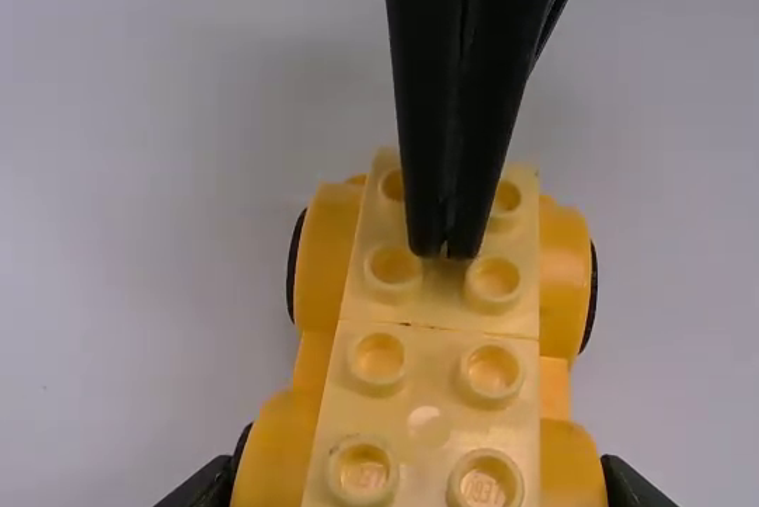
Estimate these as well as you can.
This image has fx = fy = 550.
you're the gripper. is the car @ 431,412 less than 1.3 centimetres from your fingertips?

No

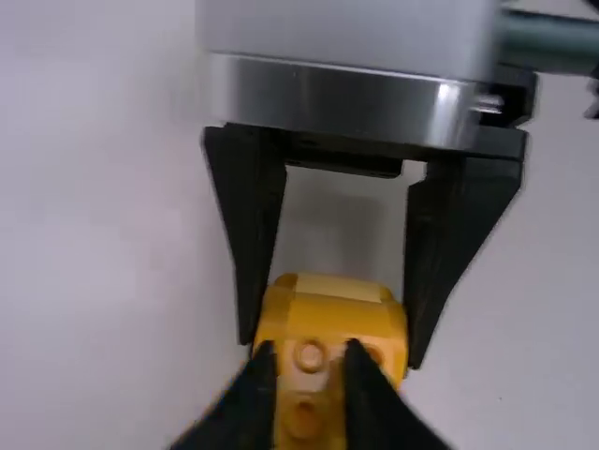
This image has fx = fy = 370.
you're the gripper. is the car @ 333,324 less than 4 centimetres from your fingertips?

Yes

